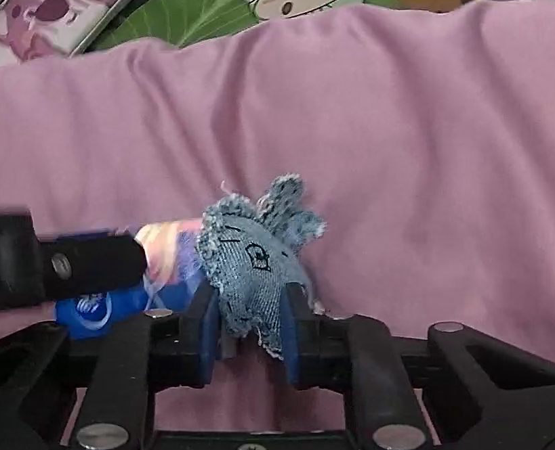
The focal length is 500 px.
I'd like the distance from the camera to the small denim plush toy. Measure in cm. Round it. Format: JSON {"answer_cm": 14}
